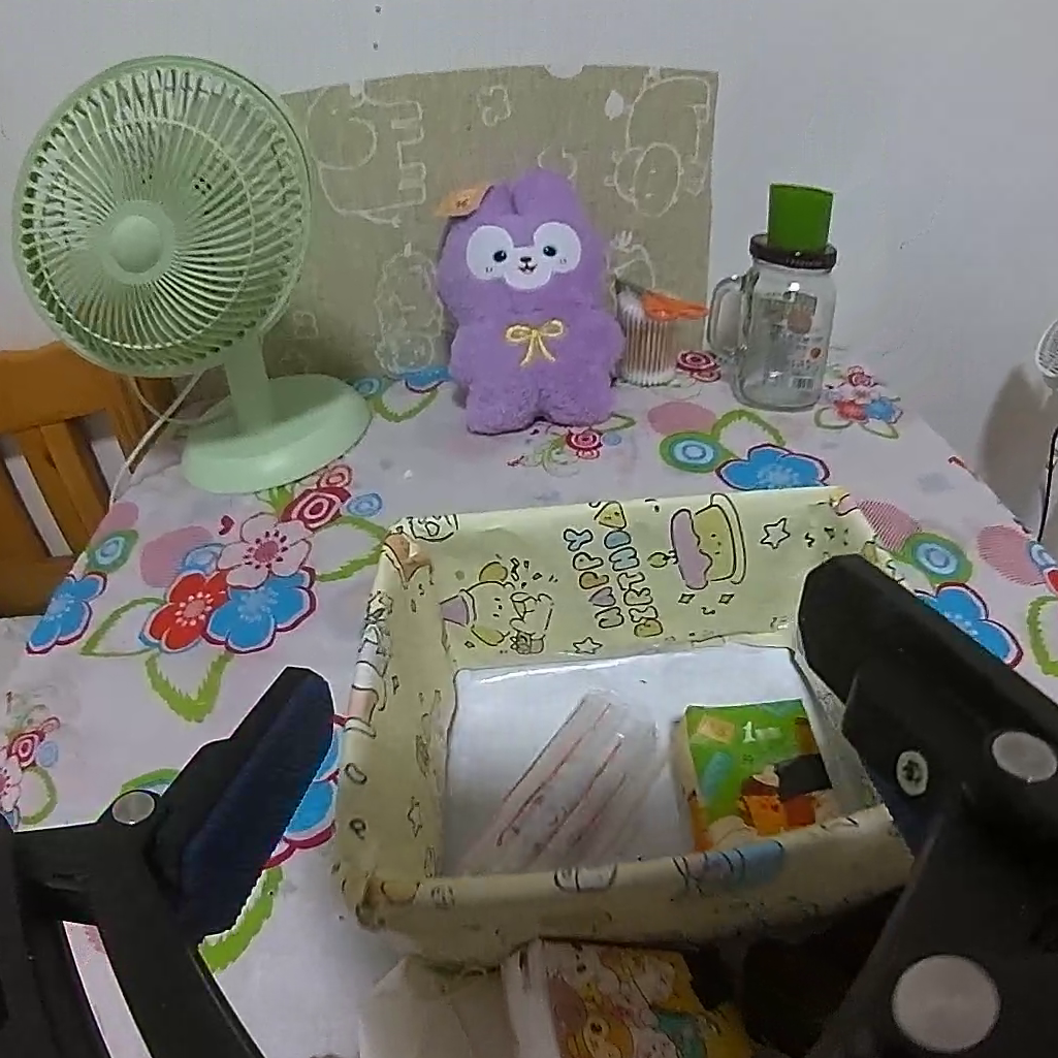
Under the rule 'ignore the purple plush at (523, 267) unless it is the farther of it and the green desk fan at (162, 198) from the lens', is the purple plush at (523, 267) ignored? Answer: no
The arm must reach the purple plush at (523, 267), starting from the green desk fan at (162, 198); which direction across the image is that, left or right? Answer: right
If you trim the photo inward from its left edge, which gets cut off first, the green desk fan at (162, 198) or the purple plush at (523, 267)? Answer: the green desk fan
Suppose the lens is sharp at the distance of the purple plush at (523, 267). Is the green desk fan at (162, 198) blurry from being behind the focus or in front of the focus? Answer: in front of the focus
